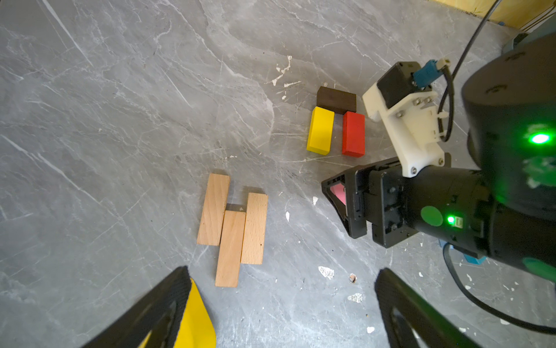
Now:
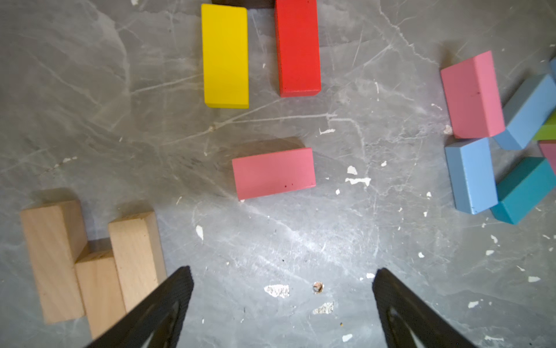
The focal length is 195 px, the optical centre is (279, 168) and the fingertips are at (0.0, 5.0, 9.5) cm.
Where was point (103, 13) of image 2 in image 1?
[269, 99]
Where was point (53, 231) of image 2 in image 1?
[221, 189]
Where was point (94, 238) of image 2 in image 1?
[230, 202]
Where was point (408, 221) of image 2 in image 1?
[410, 246]
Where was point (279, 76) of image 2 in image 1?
[343, 143]
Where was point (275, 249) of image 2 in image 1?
[328, 241]
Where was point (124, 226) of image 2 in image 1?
[257, 196]
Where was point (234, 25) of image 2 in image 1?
[328, 117]
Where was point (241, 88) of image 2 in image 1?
[327, 143]
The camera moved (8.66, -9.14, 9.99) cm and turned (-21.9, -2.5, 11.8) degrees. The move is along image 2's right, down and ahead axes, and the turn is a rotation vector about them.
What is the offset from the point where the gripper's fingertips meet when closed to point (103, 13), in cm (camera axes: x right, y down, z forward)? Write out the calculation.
Match in image 1: (269, 99)
Lens distortion: small
With the camera's turn undone = (269, 99) rotated by (21.9, 2.5, -11.8) degrees = (250, 1)
Parallax in x = 250 - 103 = 147 px
Pixels from centre = 250 - 279 = -29 px
Depth = (focal length * move right - pixels from centre * move ahead) / parallax = (195 * 8.66 - (-29) * 9.99) / 147 = (1688.7 - (-289.71)) / 147 = 1978.41 / 147 = 13.5 cm
Right of the camera ≈ -12.3 cm
Down from the camera ≈ -10.1 cm
Offset = (right, down, depth) - fingertips = (-12.3, -10.1, 13.5) - (0.0, 5.0, 9.5) = (-12.3, -15.1, 4.0) cm
Would closing now pinch that exact spot? no
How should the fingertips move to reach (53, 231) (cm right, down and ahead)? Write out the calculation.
Match in image 1: (221, 189)
Lens distortion: small
With the camera's turn undone = (221, 189) rotated by (21.9, 2.5, -11.8) degrees = (227, 125)
Parallax in x = 227 - 53 = 174 px
Pixels from centre = 227 - 279 = -52 px
Depth = (focal length * move right - pixels from centre * move ahead) / parallax = (195 * 8.66 - (-52) * 9.99) / 174 = (1688.7 - (-519.48)) / 174 = 2208.18 / 174 = 12.7 cm
Right of the camera ≈ -14.8 cm
Down from the camera ≈ 3.9 cm
Offset = (right, down, depth) - fingertips = (-14.8, 3.9, 12.7) - (0.0, 5.0, 9.5) = (-14.8, -1.1, 3.2) cm
Would closing now pinch that exact spot? no
